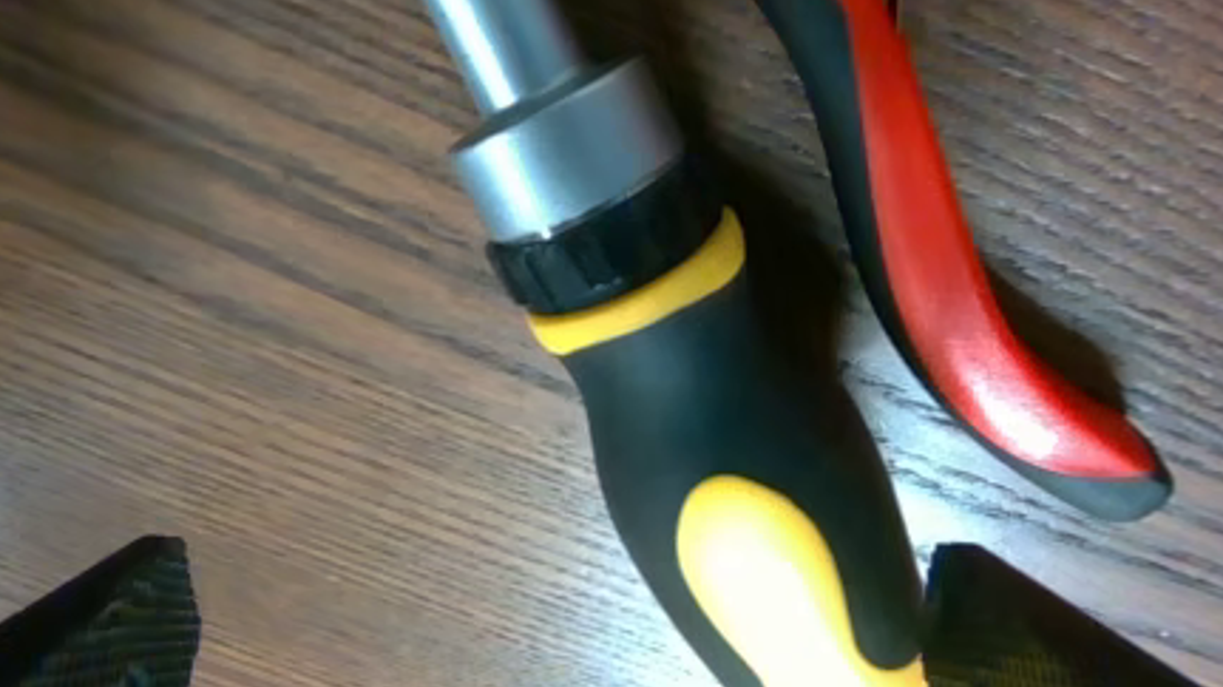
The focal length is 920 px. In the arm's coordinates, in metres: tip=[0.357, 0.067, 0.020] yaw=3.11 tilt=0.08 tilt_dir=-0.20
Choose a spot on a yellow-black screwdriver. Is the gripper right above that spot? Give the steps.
Yellow-black screwdriver: pixel (770, 549)
Where the gripper would land: (574, 420)
Offset right in the picture ≈ 0.021 m
Offset up in the picture ≈ 0.007 m (as if seen from straight overhead; perspective puts the point's pixel below the landing spot)
Picture right, in the arm's axes = (cos(yaw), sin(yaw)) = (cos(3.11), sin(3.11)) = (-1.000, 0.032)
Picture up, in the arm's axes = (-sin(yaw), cos(yaw)) = (-0.032, -1.000)
Move = offset right × picture right + offset up × picture up = 0.021 × (-1.000, 0.032) + 0.007 × (-0.032, -1.000) = (-0.021, -0.006) m
New position = tip + move = (0.357, 0.067) + (-0.021, -0.006) = (0.336, 0.061) m
Distance to move = √((-0.021)² + (-0.006)²) = 0.022 m
Lined up (within 0.02 m)? 0.022 ≥ 0.02, so no
